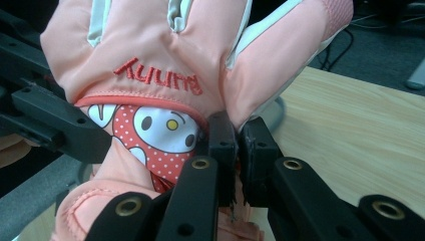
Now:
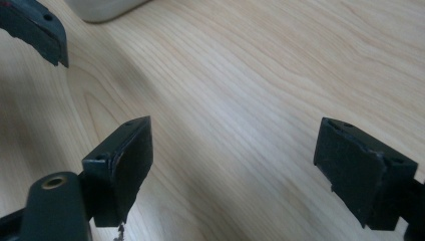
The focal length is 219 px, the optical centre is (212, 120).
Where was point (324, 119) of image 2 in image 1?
on the gripper
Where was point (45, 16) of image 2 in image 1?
moved
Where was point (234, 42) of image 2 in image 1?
out of view
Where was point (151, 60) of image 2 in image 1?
out of view
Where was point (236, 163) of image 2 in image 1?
out of view
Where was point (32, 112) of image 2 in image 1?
out of view
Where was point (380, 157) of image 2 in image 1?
on the gripper
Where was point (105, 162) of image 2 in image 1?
on the gripper
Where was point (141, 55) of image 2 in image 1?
out of view
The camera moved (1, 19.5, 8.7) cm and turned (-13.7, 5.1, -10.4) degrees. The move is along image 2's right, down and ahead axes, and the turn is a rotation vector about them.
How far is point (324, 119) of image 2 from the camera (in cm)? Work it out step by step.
In image 1: it moves with the camera, so can't triangulate
Depth by eye ≈ 8.9 cm
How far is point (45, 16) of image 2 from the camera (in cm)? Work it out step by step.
In image 1: it moved, so can't triangulate
Depth by eye ≈ 8.9 cm
